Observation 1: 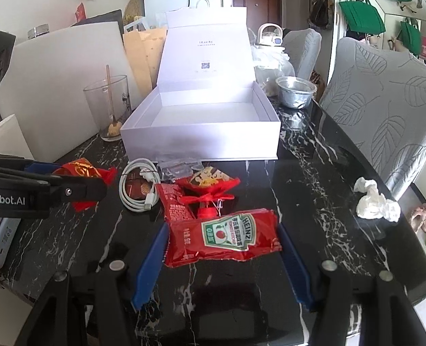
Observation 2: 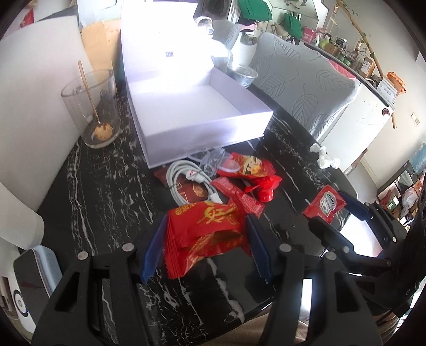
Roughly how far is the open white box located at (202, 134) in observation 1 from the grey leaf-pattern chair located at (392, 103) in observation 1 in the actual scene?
It's about 44.0 centimeters.
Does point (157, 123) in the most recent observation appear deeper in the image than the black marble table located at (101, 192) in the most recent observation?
Yes.
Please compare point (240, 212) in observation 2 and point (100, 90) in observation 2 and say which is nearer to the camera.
Point (240, 212) in observation 2 is closer.
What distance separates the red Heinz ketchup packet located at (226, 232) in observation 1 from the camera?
Somewhere near 11.9 centimeters.
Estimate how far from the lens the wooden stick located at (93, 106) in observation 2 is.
Roughly 16.6 centimeters.
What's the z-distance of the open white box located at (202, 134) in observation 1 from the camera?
Approximately 27.0 centimeters.
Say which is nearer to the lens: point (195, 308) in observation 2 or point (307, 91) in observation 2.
Point (195, 308) in observation 2 is the nearer one.
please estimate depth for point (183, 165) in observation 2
Close to 20.7 centimeters.
